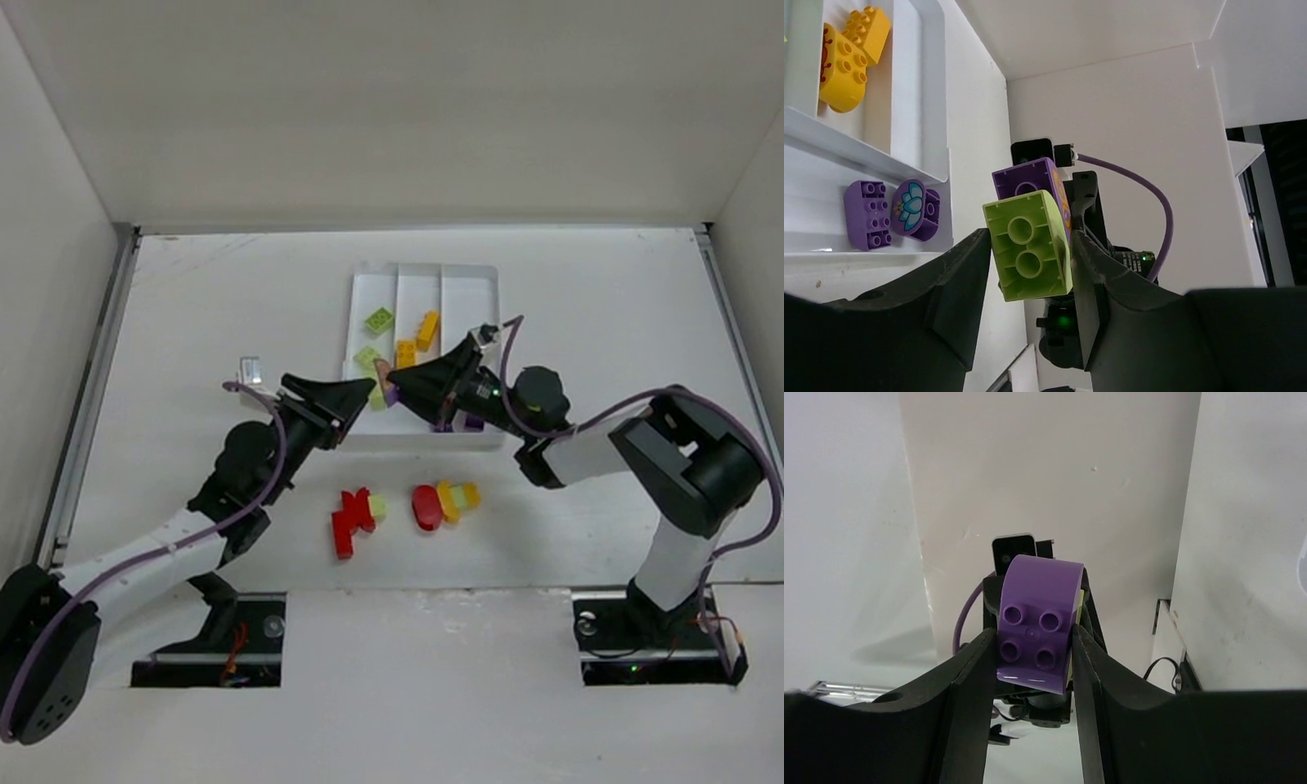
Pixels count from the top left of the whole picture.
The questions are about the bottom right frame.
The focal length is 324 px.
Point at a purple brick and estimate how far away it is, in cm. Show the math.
Position in the image: (1035, 619)
Edges: (1026, 686), (1046, 557)
Size in pixels = sqrt((1046 - 1026)**2 + (686 - 557)**2) = 131 px
True size ~ 5.7 cm
Depth = focal length * true size / size in pixels = 324 * 5.7 / 131 = 14.1 cm
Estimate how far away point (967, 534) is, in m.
0.70
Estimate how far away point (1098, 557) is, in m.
0.70
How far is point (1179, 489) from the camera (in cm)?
62.7
